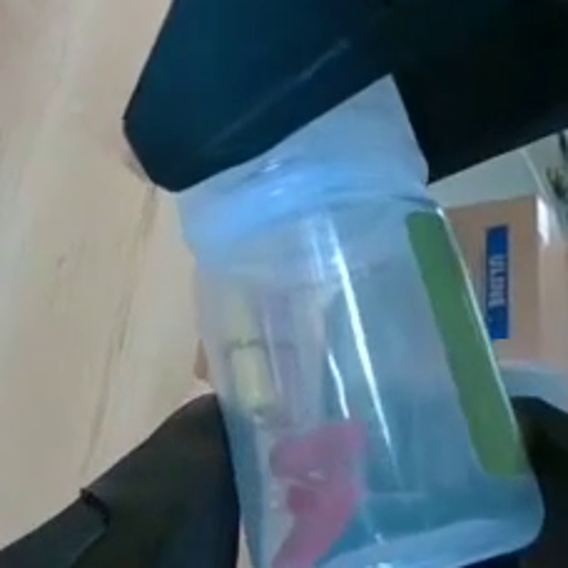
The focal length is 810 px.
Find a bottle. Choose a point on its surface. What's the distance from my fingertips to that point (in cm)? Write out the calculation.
Where the fingertips would meet: pixel (388, 436), depth ≈ 11.0 cm
Bottle: pixel (389, 497), depth ≈ 8.5 cm
Ahead = object depth - fingertip depth = 8.5 - 11.0 = -2.5 cm
Right of the fingertips ≈ -0.2 cm
Down from the fingertips ≈ 0.2 cm
Total distance = sqrt(ahead^2 + right^2 + down^2) = sqrt((-2.5)^2 + (-0.2)^2 + 0.2^2) = 2.5 cm
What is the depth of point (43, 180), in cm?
25.9
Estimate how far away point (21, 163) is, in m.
0.251
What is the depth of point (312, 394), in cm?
9.1
